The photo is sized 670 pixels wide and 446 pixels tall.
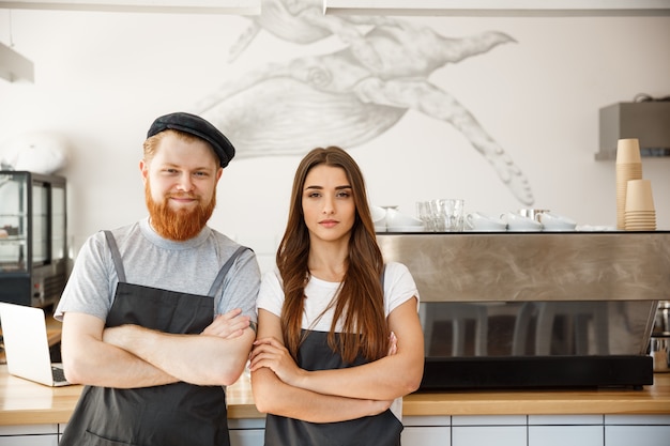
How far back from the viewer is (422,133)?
15.7 ft

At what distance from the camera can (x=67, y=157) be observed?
4.58 m

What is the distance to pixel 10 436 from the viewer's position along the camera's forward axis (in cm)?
216

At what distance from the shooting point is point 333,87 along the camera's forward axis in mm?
4730

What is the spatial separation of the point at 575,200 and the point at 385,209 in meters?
2.73

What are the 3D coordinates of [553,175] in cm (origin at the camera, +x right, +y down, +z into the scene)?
(141, -30, 483)

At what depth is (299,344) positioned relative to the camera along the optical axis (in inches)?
73.8

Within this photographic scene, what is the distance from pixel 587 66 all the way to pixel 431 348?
3136mm

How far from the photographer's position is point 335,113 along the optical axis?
15.5 ft

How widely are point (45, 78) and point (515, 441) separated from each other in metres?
3.66

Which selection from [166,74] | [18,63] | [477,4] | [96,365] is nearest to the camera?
[96,365]

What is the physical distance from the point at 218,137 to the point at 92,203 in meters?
3.05

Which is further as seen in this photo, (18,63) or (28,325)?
(18,63)

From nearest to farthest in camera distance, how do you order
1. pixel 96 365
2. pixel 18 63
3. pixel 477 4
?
pixel 96 365 → pixel 477 4 → pixel 18 63

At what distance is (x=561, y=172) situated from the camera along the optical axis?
4832mm

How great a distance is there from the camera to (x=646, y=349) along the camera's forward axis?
2385 millimetres

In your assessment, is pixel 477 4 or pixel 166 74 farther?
pixel 166 74

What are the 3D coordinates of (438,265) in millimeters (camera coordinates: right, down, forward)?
(321, 133, 2338)

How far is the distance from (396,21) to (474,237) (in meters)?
2.75

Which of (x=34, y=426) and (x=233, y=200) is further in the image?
(x=233, y=200)

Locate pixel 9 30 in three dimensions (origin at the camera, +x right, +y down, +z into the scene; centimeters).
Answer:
(-200, -118, 462)

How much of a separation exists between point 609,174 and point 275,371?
365 cm

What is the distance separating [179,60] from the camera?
469 cm
